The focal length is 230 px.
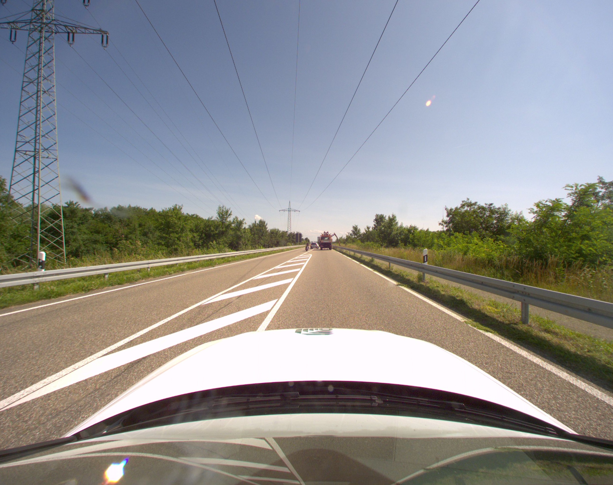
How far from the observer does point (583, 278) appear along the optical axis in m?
6.75

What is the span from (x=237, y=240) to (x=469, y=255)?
30.7 m

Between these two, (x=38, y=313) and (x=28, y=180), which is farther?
(x=28, y=180)

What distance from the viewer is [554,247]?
7.98 meters

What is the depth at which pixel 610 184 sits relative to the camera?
13835mm

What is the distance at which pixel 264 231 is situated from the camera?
5492 cm

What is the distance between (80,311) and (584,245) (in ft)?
49.3

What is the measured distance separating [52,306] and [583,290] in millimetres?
13541

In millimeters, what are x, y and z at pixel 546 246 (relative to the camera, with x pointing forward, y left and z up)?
(7772, -7992, -184)

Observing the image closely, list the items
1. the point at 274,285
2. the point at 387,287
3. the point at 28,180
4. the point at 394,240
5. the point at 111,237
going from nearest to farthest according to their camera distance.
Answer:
the point at 387,287, the point at 274,285, the point at 28,180, the point at 394,240, the point at 111,237

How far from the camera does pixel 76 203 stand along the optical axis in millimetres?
42663

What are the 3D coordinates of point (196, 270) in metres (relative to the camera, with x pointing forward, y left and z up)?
(12.83, 6.42, -1.64)

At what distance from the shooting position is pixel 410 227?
3797 centimetres

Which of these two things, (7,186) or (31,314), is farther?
(7,186)

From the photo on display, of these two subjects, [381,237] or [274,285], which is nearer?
[274,285]

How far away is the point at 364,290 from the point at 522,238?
880cm

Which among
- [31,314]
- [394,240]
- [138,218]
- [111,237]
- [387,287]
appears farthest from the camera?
[138,218]

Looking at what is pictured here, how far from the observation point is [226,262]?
57.5 ft

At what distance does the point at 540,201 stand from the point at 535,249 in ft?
8.74

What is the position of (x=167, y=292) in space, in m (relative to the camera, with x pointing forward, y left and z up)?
(7.22, 4.52, -1.59)

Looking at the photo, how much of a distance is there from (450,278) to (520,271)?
439cm

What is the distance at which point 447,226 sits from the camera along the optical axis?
91.6 ft

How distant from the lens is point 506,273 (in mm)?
8316
